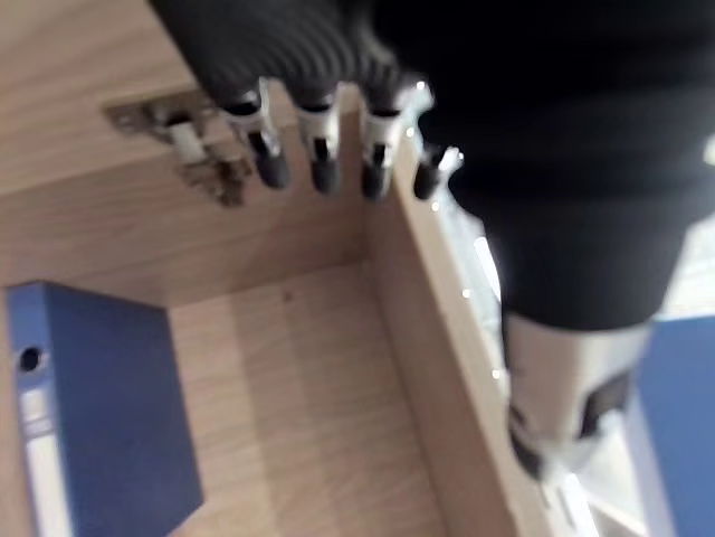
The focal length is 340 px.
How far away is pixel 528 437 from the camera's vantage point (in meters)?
0.067

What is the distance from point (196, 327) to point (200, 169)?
0.320 meters

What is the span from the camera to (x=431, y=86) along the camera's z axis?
0.054 meters

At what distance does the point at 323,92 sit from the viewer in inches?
4.25

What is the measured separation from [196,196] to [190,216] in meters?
0.029

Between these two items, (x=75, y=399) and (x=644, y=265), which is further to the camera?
(x=75, y=399)

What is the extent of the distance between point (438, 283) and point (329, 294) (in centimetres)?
30.9

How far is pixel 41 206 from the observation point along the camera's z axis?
0.209 meters

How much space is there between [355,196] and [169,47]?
0.575 ft

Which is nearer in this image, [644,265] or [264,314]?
[644,265]

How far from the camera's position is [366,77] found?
72mm

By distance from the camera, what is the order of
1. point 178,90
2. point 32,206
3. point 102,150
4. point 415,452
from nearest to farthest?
1. point 178,90
2. point 102,150
3. point 32,206
4. point 415,452

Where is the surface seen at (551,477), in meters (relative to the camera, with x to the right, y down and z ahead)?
(0.039, 0.042, 0.070)

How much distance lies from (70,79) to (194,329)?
37.3cm

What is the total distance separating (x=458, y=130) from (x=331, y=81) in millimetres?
35

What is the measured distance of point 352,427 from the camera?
17.33 inches

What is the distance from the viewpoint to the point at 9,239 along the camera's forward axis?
0.231 metres

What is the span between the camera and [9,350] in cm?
29.3

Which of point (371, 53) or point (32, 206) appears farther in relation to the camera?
point (32, 206)

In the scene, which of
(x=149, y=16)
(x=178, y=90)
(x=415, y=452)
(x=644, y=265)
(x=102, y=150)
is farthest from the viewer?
(x=415, y=452)

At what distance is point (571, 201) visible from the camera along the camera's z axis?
0.045 meters

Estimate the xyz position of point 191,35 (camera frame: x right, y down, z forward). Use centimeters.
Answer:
(-3.2, -4.4, 6.1)

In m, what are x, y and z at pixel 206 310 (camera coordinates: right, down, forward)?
(-0.221, 0.047, 0.465)
